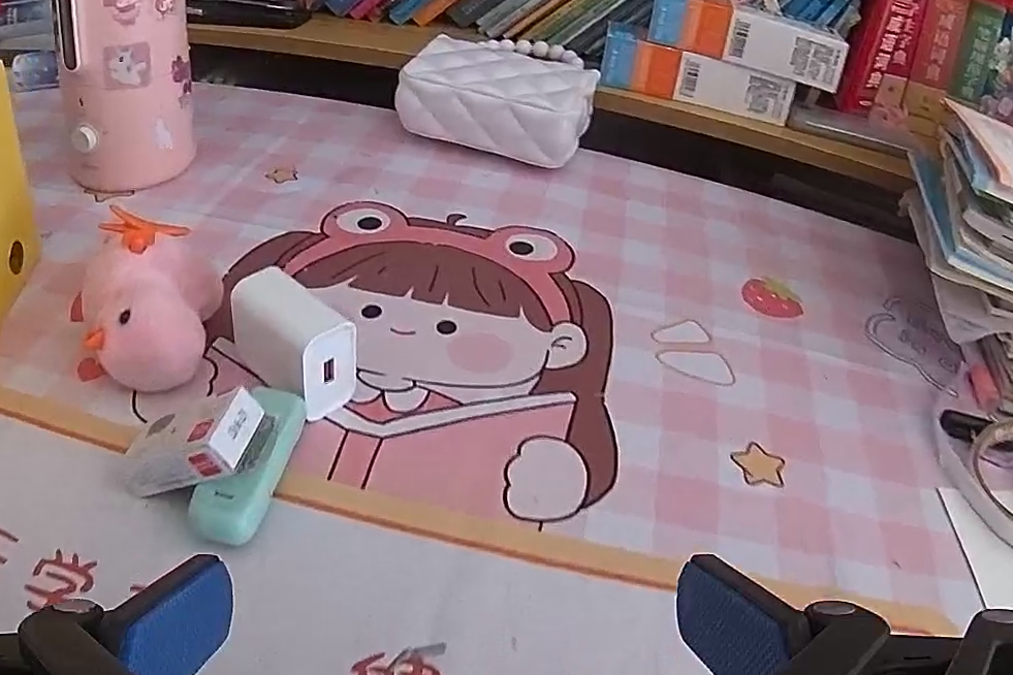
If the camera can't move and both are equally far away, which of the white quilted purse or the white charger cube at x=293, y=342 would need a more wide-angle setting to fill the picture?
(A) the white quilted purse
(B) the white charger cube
(A)
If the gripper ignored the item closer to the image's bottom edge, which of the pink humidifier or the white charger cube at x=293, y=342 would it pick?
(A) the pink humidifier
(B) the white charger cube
(A)
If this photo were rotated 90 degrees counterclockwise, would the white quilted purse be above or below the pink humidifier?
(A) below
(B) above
(B)
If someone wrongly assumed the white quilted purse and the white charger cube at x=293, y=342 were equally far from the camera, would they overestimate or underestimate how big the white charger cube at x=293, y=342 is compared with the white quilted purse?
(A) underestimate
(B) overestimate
(B)
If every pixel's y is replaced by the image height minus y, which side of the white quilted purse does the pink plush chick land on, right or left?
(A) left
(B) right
(A)
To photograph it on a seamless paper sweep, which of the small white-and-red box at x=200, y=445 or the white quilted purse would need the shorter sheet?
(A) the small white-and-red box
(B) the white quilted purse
(A)
